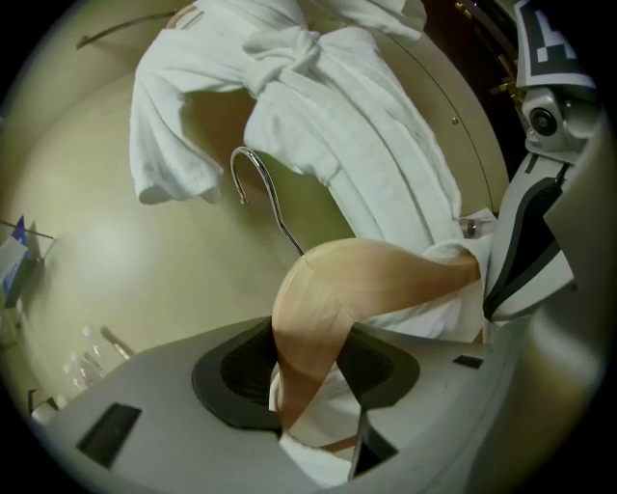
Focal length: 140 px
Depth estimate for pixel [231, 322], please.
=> 29.5 cm.
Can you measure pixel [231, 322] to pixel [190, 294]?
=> 11.4 cm.
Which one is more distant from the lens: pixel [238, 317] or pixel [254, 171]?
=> Pixel [254, 171].
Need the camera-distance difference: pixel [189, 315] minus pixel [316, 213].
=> -19.2 cm.
